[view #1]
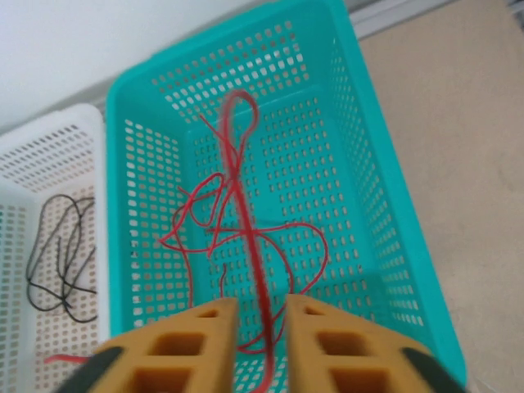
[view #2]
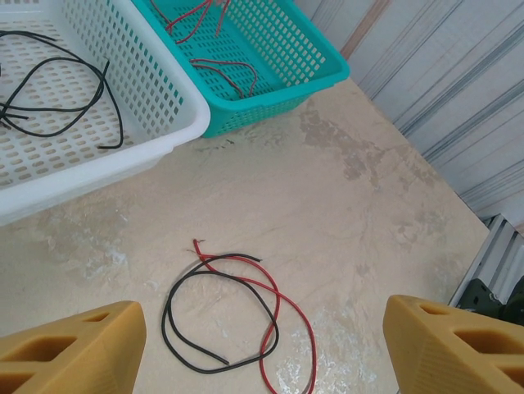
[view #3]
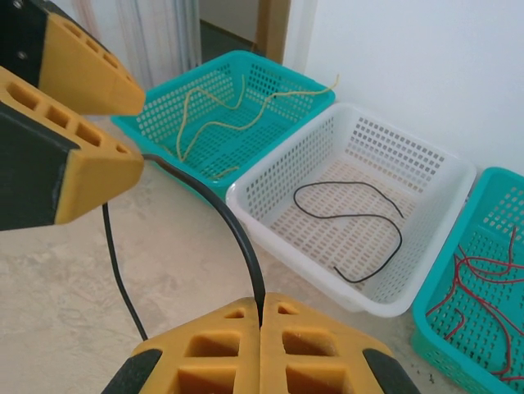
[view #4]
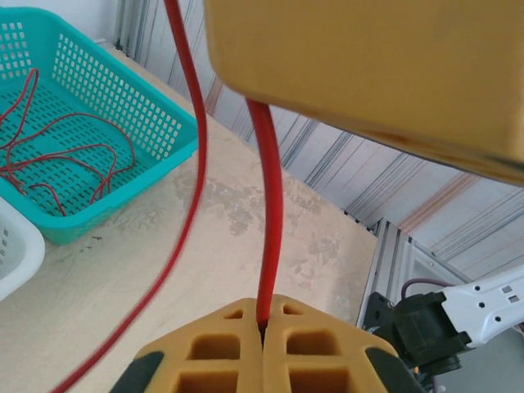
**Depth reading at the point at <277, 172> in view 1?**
About 37.4 centimetres.

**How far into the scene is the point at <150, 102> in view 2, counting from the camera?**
36.4 centimetres or so.

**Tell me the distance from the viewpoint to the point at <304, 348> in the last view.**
Its depth is about 7.3 centimetres.

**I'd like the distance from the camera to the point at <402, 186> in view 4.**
Somewhere near 65.8 centimetres.

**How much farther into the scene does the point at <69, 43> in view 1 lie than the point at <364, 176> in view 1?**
Depth difference is 12.4 centimetres.

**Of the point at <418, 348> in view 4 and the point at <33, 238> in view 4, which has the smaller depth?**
I'd say the point at <33, 238> in view 4.

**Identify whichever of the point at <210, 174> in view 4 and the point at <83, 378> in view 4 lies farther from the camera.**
The point at <210, 174> in view 4 sits farther back.

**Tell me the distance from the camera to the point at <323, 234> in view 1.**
It's roughly 33.5 centimetres from the lens.

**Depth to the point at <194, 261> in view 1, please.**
The point at <194, 261> in view 1 sits about 37.1 centimetres away.

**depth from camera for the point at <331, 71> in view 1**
Maybe 33.3 centimetres.

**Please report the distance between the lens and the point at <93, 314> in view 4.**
The camera is 35.4 centimetres from the point at <93, 314> in view 4.

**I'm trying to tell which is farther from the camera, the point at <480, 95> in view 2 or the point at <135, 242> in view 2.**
The more distant is the point at <480, 95> in view 2.

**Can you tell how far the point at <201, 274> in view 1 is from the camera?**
Estimated at 36.9 centimetres.

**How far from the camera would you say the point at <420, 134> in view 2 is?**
Looks like 68.8 centimetres.

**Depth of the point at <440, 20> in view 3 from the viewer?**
It's 53.8 centimetres away.

